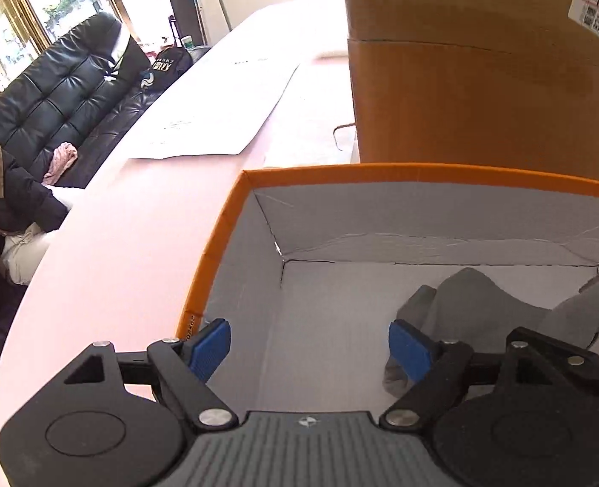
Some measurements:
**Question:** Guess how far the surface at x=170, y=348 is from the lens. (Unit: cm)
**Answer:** 9.3

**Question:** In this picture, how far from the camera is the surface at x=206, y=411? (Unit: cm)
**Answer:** 6.2

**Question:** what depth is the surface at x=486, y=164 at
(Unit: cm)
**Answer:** 21.5

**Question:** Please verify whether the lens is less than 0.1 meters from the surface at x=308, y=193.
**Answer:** No.

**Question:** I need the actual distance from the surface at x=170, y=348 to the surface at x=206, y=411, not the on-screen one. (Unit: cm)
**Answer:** 3.8

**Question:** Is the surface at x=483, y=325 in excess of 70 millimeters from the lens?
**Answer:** Yes.

